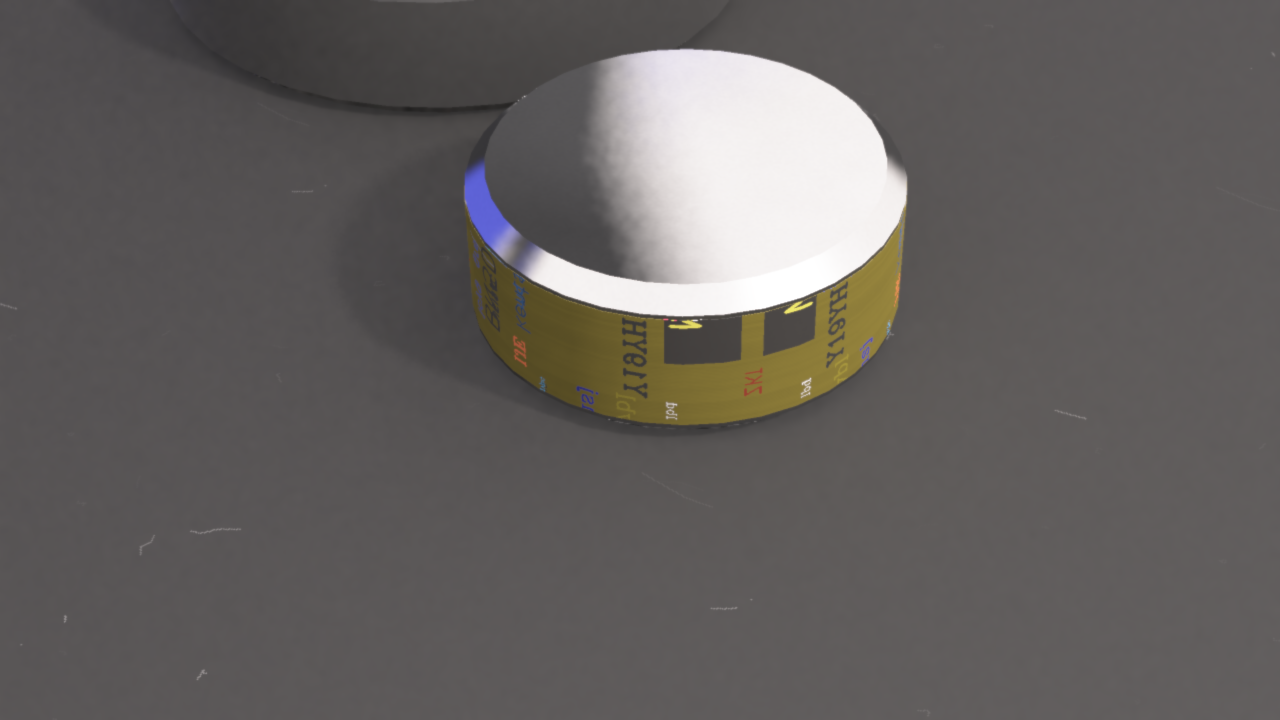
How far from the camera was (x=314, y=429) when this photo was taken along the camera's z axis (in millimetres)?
419

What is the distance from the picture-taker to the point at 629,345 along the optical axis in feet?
1.313

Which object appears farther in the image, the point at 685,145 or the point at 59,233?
the point at 59,233

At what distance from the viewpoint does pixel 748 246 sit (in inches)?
15.85

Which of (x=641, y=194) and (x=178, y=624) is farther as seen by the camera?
(x=641, y=194)

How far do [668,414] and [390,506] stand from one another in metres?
0.054

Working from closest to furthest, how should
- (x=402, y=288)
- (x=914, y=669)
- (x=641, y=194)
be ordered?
(x=914, y=669) < (x=641, y=194) < (x=402, y=288)

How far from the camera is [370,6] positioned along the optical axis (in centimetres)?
47.8

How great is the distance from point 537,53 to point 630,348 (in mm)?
111

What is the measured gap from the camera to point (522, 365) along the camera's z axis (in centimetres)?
42.0

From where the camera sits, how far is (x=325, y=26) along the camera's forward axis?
48.4cm

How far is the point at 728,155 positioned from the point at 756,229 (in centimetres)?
2.4

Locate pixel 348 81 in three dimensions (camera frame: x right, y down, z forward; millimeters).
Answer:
(-65, -62, 492)

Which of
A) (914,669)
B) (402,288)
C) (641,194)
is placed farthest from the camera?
(402,288)

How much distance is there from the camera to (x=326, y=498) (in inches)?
15.91

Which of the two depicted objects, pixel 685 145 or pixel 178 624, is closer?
pixel 178 624

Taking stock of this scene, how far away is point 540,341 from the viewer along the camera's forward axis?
1.347 ft

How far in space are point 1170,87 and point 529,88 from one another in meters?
0.145

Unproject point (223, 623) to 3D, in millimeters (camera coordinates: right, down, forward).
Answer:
(-72, 45, 381)

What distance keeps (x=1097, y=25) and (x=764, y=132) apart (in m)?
0.130

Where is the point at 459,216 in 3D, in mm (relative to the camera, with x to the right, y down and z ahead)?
(-38, -30, 469)

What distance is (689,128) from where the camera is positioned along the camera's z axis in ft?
1.415
